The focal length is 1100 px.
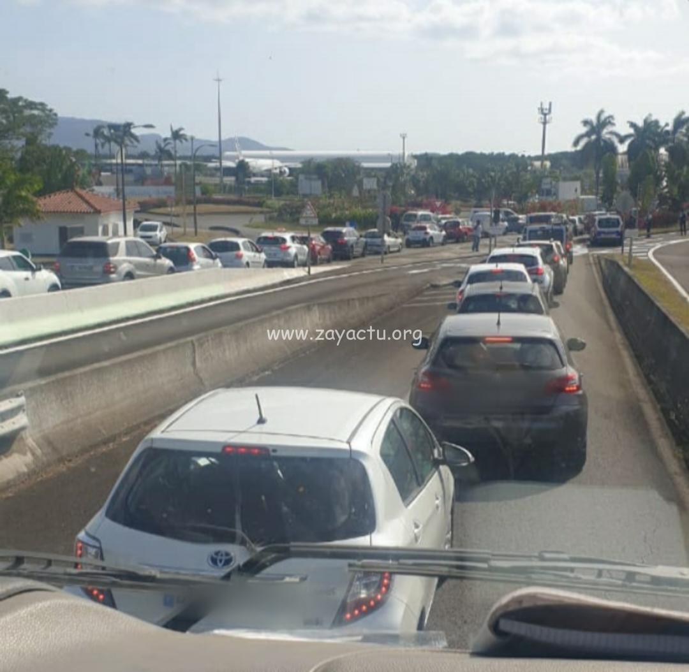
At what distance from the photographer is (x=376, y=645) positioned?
338cm

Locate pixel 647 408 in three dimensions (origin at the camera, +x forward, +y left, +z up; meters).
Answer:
(14.84, -4.10, -0.98)

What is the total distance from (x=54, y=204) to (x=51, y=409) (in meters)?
47.3

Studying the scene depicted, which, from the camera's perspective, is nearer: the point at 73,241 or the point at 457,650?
the point at 457,650

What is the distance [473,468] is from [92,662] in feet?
25.2

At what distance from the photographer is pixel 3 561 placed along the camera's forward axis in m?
4.19

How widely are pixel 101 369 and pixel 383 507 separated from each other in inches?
315

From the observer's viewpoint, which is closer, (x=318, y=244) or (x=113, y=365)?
(x=113, y=365)

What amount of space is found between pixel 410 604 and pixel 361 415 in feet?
4.30

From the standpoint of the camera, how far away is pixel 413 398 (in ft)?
36.5

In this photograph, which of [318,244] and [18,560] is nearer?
[18,560]

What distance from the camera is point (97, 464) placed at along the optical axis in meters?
11.2

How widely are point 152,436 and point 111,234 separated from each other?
55.6 metres

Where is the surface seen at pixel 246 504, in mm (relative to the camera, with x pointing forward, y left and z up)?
(5188, 463, -795)

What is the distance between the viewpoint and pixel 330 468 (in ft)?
17.2

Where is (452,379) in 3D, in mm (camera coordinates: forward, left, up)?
(10930, -1077, -429)

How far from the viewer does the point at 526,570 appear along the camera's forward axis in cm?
402

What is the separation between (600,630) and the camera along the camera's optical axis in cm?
271

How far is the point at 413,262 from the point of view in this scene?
51.9 meters

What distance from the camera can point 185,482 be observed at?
5336 mm

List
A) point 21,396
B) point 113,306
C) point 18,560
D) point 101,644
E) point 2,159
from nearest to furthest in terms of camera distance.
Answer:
point 101,644 → point 18,560 → point 21,396 → point 113,306 → point 2,159

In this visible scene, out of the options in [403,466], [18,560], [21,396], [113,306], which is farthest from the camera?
[113,306]

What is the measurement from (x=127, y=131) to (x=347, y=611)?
68.5 m
